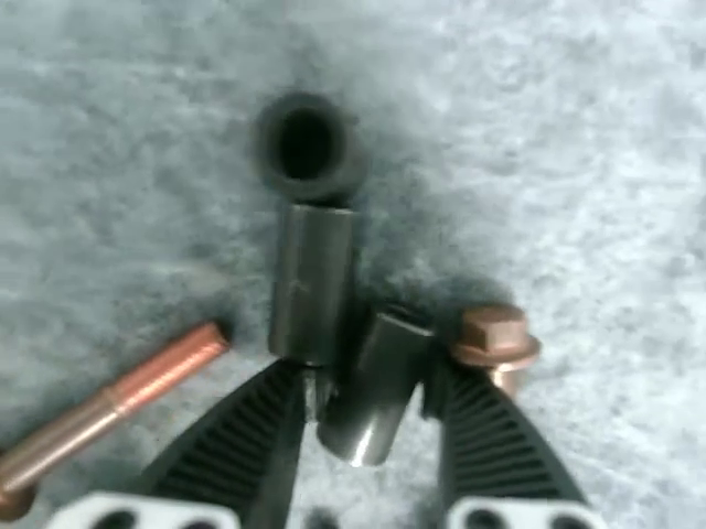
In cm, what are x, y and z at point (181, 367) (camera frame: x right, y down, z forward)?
(-4.4, 2.4, 11.8)

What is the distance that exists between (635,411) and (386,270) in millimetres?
69

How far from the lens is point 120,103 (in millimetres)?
113

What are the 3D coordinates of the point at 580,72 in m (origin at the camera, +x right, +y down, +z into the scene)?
(0.046, -0.041, 0.107)

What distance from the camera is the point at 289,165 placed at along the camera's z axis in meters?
0.111

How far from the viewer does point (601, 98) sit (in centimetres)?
10.8

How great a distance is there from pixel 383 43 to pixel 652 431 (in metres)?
0.111

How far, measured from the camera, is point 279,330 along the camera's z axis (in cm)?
11.4

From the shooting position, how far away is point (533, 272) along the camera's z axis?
4.56 inches

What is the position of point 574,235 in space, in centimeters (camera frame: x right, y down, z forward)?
(4.7, -0.7, 11.4)

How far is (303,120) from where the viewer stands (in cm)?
10.8

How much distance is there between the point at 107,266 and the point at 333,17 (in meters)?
0.078

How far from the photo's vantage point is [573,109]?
4.27 inches

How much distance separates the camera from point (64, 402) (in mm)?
126

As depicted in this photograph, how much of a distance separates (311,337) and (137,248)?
4.7cm

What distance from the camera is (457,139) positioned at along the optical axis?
0.365 feet

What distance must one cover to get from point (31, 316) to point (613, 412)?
0.143 m

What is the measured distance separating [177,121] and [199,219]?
0.023 metres
